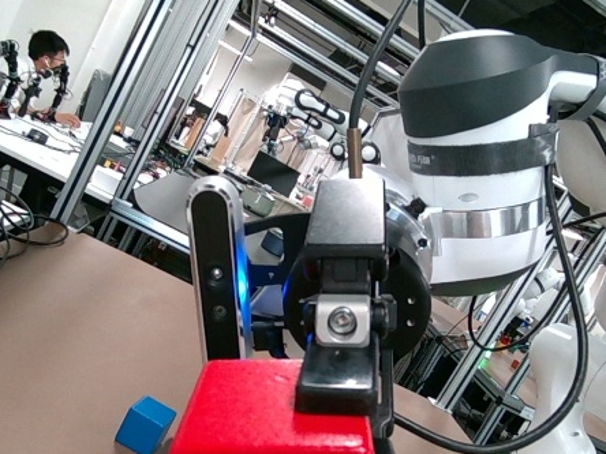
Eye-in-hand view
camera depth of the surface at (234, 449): 4.8 in.
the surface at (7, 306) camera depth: 33.7 in.
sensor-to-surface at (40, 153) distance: 78.9 in.
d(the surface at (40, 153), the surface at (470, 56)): 78.2 in.
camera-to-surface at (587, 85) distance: 17.7 in.
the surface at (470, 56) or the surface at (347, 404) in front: The surface at (347, 404).
